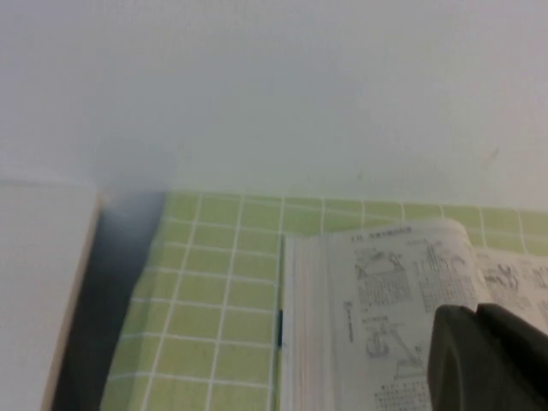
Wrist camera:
[request] Please tell me the depth of pixel column 318, row 221 as seen from the camera.
Options: 62.5cm | 136.6cm
[reply] 62.5cm
[request] What is the depth value of pixel column 372, row 233?
Options: 118.1cm | 57.7cm | 241.5cm | 28.2cm
[reply] 57.7cm
[request] Determine whether pixel column 378, row 205 is located at a distance greater than 46cm from the camera.
Options: No | Yes
[reply] Yes
[request] How far into the scene is pixel column 68, row 117, counting from the camera?
Options: 32.6cm | 55.3cm | 19.2cm | 94.0cm
[reply] 55.3cm
[request] How far back from the lens is pixel column 469, row 370?
Options: 2.2cm | 3.5cm | 5.4cm | 8.3cm
[reply] 8.3cm
[request] How distant is pixel column 372, row 233 from pixel column 325, row 314?
Options: 6.6cm | 12.2cm
[reply] 12.2cm
[request] Please give distance of pixel column 469, row 370 from pixel column 378, row 205.
Options: 58.2cm | 27.7cm | 13.2cm | 6.3cm
[reply] 58.2cm
[request] Depth estimate for pixel column 414, row 94, please.
Options: 116.3cm | 53.4cm
[reply] 53.4cm
